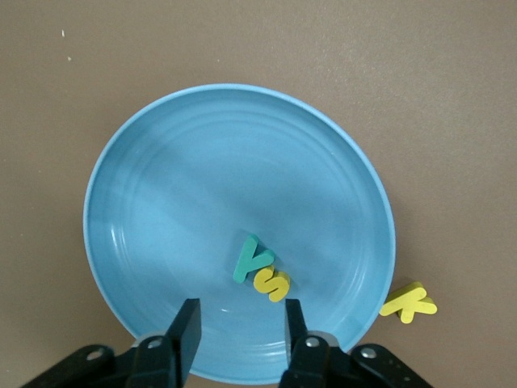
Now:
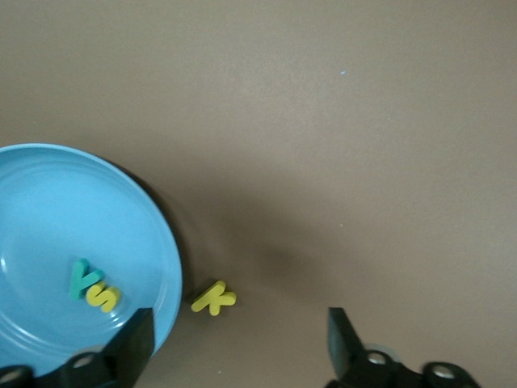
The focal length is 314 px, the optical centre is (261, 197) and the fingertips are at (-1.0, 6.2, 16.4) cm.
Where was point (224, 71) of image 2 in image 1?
out of view
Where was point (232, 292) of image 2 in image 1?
[431, 299]
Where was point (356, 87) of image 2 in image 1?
out of view
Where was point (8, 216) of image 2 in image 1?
[177, 171]
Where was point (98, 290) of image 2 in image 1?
[268, 275]
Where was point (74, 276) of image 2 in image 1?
[243, 256]
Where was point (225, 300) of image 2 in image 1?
[424, 307]
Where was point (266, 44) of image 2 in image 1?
out of view
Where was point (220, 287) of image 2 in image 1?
[423, 290]
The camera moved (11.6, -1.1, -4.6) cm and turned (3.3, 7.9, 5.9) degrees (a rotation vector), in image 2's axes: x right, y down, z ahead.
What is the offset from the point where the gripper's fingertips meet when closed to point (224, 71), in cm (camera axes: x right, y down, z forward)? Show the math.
Same point in image 1: out of view, so can't triangulate
Depth by eye ≈ 23.5 cm
Right of the camera = (x − centre x) × depth ÷ focal length = (224 − 261) × 23.5 ÷ 314 = -2.8 cm
Down from the camera = (y − centre y) × depth ÷ focal length = (71 − 197) × 23.5 ÷ 314 = -9.4 cm
Offset = (right, down, depth) − fingertips = (-2.8, -9.4, 23.5) − (-1.0, 6.2, 16.4) = (-1.8, -15.6, 7.1) cm
If I closed now, would that point be between the fingertips? no
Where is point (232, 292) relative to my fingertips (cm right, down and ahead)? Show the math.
Same point in image 1: (431, 299)
Lens distortion: small
Without the rotation = (431, 299) rotated by (-3.3, -7.9, -5.9) degrees = (391, 297)
Parallax in x = 391 − 232 = 159 px
Pixels from centre = 391 − 261 = 130 px
Depth = (focal length × move right − pixels from centre × move ahead) ÷ parallax = (314 × 11.6 − 130 × (-4.6)) ÷ 159 = (3642.4 − (-598)) ÷ 159 = 4240.4 ÷ 159 = 26.7 cm
Right of the camera = (x − centre x) × depth ÷ focal length = (232 − 261) × 26.7 ÷ 314 = -2.5 cm
Down from the camera = (y − centre y) × depth ÷ focal length = (292 − 197) × 26.7 ÷ 314 = 8.1 cm
Offset = (right, down, depth) − fingertips = (-2.5, 8.1, 26.7) − (-1.0, 6.2, 16.4) = (-1.5, 1.9, 10.3) cm
If I closed now, would that point be between the fingertips? no
